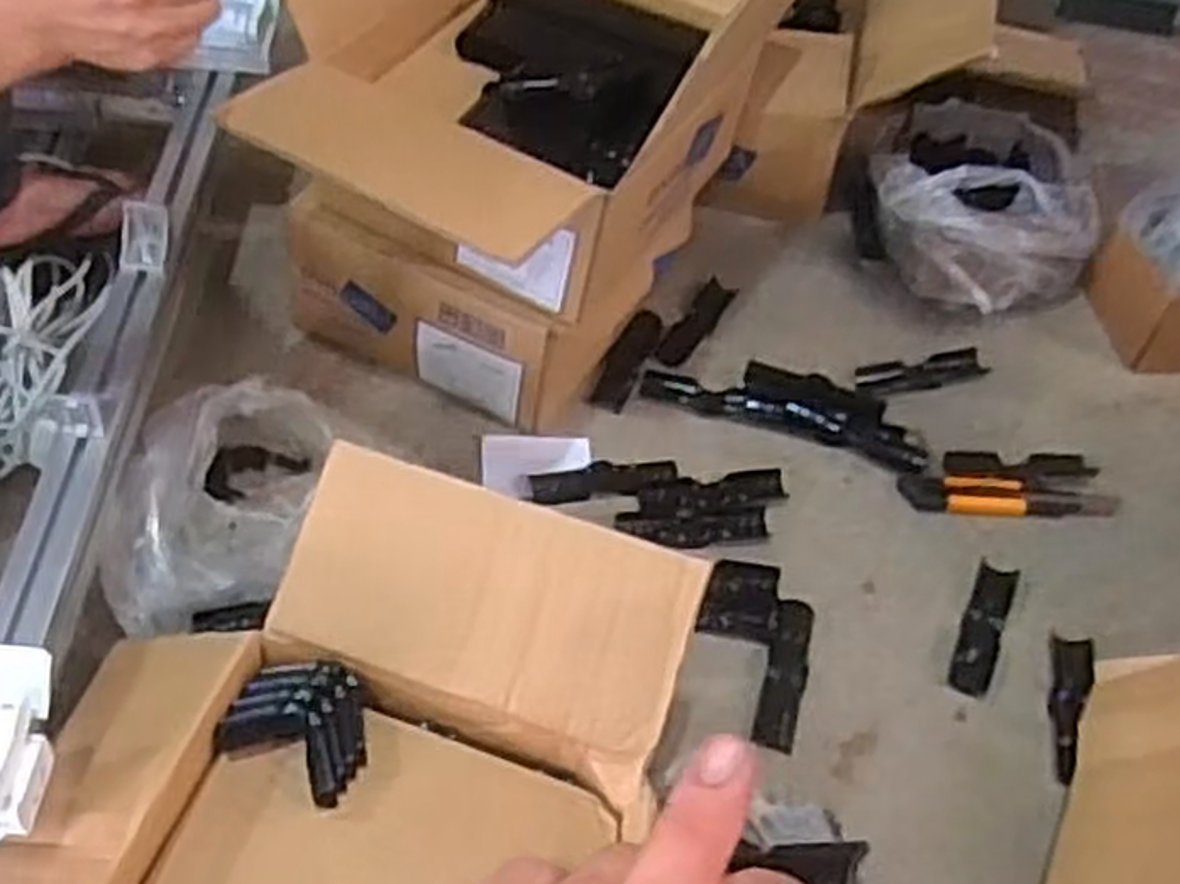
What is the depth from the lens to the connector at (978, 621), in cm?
96.0
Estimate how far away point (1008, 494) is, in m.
1.038
